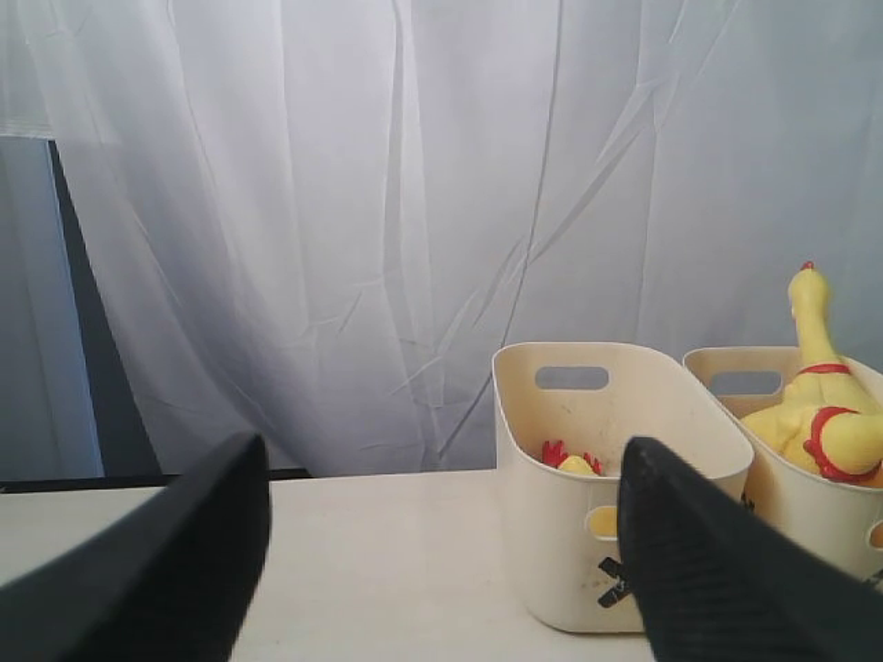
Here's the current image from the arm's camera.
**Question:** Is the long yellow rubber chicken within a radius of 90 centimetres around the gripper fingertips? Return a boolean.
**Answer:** True

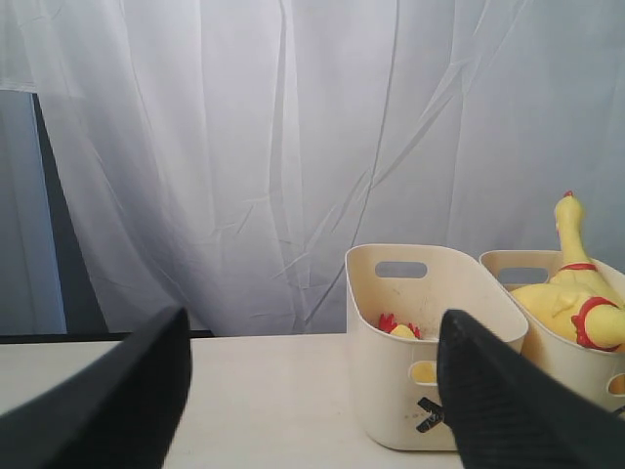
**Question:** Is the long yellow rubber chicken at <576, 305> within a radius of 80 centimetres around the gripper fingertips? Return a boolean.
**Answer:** True

